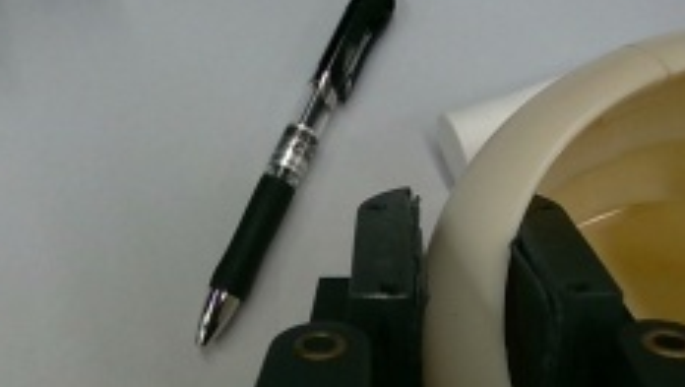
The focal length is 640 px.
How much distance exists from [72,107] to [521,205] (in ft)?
0.63

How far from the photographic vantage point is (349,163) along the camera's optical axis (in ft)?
0.69

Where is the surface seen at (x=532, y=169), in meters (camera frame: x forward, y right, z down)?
(0.089, 0.027, -0.003)

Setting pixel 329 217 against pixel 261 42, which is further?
pixel 261 42

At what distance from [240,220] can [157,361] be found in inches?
1.87

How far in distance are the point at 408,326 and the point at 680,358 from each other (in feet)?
0.10

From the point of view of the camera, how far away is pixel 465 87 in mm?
219

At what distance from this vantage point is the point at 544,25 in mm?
225

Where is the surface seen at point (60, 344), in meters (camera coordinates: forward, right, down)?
(0.197, -0.083, 0.045)

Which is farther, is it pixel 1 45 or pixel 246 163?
pixel 1 45

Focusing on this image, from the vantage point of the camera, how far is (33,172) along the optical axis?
0.22 meters

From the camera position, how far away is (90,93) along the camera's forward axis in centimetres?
23.4

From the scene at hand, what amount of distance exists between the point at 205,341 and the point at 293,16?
121 millimetres

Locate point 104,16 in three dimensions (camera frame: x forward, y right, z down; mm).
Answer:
(249, -88, -66)

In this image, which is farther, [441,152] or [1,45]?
[1,45]

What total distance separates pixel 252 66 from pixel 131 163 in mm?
53

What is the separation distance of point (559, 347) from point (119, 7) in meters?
0.23

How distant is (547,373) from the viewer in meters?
0.07

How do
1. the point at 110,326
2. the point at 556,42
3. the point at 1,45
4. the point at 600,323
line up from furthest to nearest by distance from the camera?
the point at 1,45 > the point at 556,42 > the point at 110,326 > the point at 600,323

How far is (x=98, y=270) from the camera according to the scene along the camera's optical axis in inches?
8.10

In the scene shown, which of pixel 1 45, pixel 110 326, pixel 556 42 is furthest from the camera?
pixel 1 45

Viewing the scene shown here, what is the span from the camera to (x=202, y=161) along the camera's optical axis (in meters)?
0.22

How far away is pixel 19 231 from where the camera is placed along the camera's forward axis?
0.21 m
